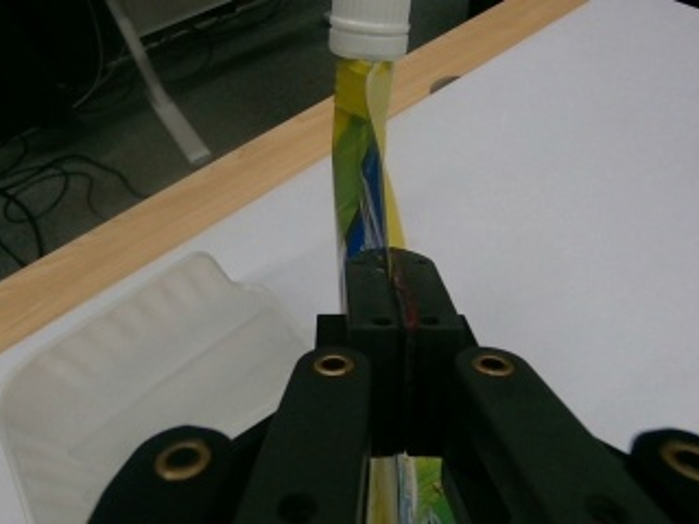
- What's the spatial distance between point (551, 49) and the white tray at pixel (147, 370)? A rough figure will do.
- About 469 millimetres.
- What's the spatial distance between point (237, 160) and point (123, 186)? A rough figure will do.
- About 1096 millimetres.
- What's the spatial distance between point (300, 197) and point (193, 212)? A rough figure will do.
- About 105 millimetres.
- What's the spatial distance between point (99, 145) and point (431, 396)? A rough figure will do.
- About 1707 millimetres.
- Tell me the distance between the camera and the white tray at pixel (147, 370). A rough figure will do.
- About 276 millimetres.
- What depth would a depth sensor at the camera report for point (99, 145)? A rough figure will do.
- About 1520 millimetres.
